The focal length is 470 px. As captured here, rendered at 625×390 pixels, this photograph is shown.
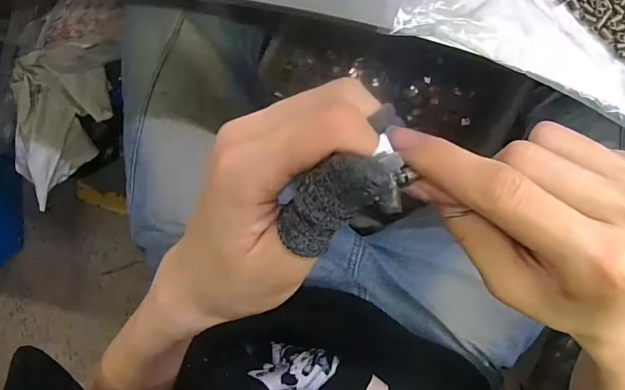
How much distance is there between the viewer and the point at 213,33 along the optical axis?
453mm

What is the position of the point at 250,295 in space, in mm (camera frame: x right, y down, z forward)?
(-28, 42, 198)

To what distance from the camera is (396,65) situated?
99.0cm

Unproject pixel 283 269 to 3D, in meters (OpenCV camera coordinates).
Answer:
(-0.012, 0.029, 0.187)

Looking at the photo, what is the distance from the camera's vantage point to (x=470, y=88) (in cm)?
97.6

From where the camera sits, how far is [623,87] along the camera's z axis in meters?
0.243

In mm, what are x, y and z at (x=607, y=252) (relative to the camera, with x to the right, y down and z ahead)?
(95, 17, 128)

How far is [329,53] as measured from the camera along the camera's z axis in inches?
38.54

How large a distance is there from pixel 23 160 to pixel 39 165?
29mm

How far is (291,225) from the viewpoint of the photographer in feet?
0.579

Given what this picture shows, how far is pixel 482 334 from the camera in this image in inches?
17.61

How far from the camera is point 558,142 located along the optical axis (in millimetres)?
162

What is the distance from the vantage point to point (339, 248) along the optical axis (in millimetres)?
475
